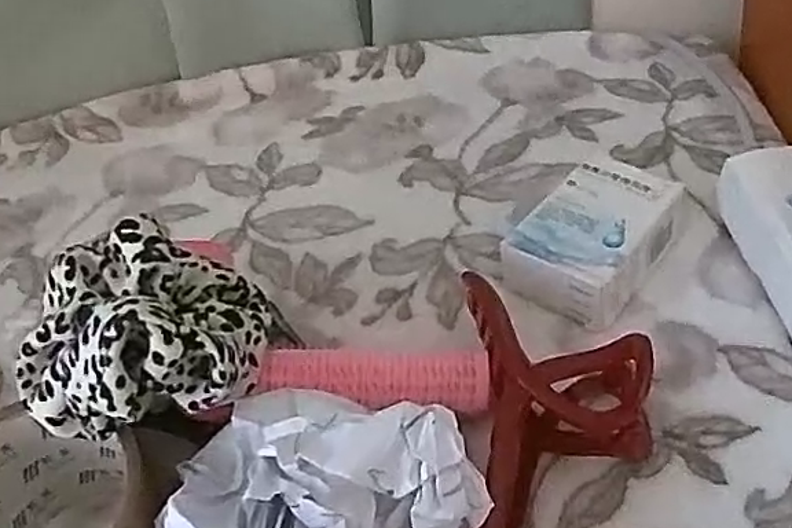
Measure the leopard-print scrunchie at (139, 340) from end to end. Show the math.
Actual size ≈ 6.7 cm
Opposite edges: (84, 437), (199, 253)
Apparent size = sqrt((199 - 84)^2 + (437 - 253)^2) = 217 px
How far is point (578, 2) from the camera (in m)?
0.455
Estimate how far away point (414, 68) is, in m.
0.457
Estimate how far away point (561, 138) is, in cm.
39.6
